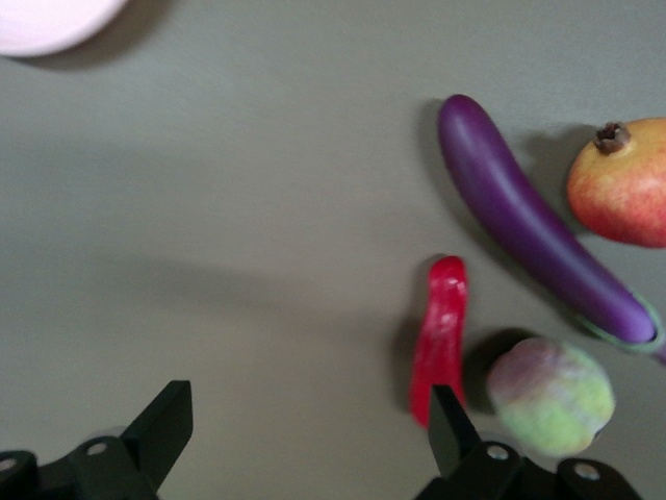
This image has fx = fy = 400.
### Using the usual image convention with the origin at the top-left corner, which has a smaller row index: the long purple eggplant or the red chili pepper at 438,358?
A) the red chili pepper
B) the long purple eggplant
B) the long purple eggplant

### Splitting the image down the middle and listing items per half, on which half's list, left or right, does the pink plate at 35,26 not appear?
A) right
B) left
A) right

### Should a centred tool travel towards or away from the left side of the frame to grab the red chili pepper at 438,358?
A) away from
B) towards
A) away from

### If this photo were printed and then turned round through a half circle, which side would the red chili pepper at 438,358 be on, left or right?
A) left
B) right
A) left

